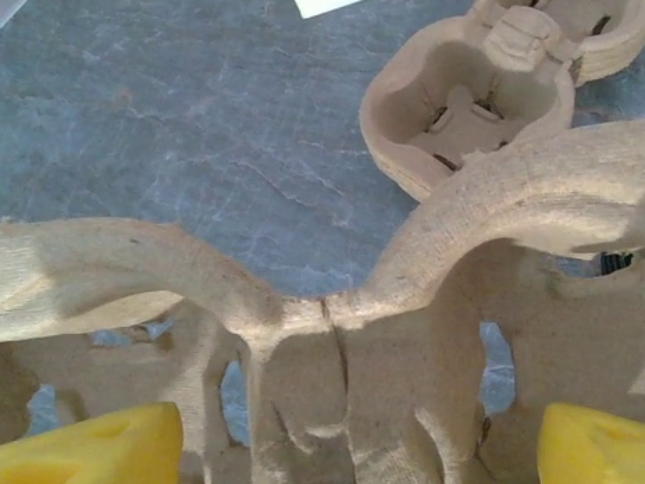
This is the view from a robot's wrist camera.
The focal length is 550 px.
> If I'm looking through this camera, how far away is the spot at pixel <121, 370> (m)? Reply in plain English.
The camera is separated from the spot at pixel <121, 370> by 0.117 m.
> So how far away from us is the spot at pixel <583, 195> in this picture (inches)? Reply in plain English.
The spot at pixel <583, 195> has a depth from the camera of 2.8 in.
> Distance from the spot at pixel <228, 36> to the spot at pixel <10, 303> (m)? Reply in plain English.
The real-world distance between the spot at pixel <10, 303> and the spot at pixel <228, 36> is approximately 0.397 m.
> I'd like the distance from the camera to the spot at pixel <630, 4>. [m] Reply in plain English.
Measured from the camera, the spot at pixel <630, 4> is 0.282 m away.
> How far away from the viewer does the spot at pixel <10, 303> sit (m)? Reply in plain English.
The spot at pixel <10, 303> lies at roughly 0.090 m from the camera.
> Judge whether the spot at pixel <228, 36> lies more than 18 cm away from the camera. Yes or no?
Yes.
